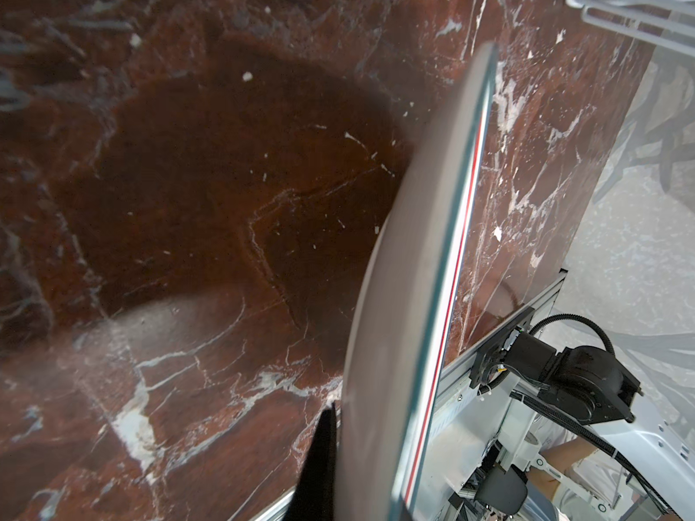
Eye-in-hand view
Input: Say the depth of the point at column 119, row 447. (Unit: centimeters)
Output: around 11.6 cm
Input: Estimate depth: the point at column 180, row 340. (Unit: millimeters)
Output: around 117 mm
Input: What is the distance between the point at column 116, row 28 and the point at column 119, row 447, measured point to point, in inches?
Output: around 5.3 in
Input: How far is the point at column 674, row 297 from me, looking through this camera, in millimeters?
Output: around 545 mm
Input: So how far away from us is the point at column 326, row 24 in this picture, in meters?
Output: around 0.109 m
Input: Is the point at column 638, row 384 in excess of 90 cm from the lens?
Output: nope
